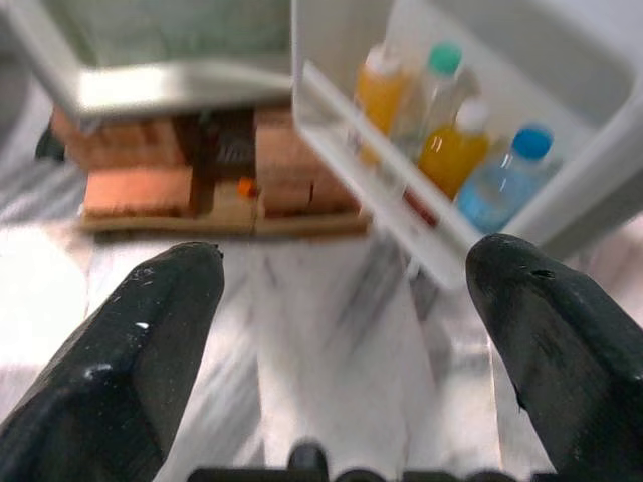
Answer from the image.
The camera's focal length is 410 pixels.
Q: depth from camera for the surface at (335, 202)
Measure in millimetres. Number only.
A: 819
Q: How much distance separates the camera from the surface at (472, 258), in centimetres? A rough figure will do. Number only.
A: 10
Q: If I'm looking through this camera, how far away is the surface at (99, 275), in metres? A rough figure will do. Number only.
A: 0.82
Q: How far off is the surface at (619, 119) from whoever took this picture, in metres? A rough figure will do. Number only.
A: 0.23
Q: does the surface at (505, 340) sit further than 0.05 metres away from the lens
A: Yes.
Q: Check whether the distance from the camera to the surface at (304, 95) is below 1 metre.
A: Yes.
